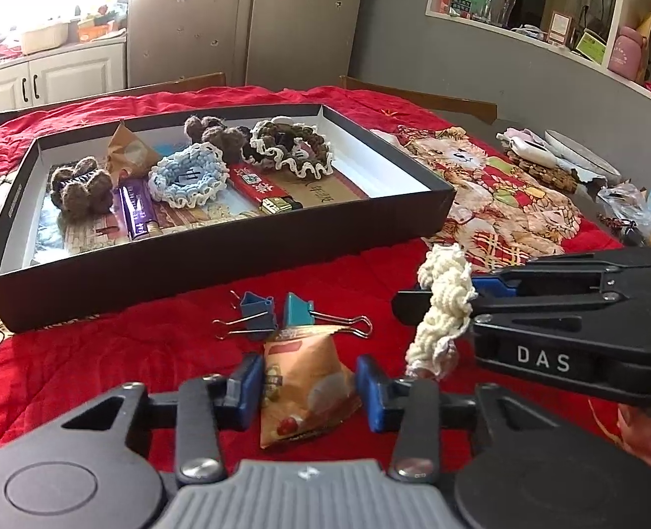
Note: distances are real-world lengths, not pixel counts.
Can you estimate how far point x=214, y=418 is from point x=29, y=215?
25.1cm
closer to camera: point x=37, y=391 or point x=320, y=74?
Point x=37, y=391
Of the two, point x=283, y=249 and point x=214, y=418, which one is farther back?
Point x=283, y=249
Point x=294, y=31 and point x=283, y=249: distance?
136.1cm
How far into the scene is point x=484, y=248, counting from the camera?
28.6cm
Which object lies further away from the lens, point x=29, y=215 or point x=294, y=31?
Point x=294, y=31
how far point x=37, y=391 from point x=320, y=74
153.6cm
